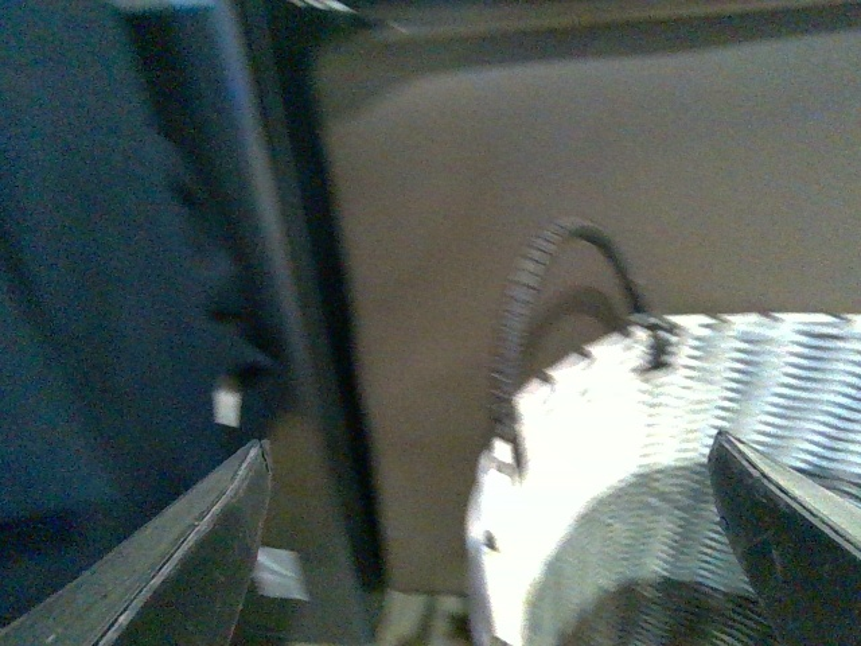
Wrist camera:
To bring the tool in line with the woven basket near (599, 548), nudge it right.
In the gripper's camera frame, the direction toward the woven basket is down.
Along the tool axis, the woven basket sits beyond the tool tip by nineteen centimetres.
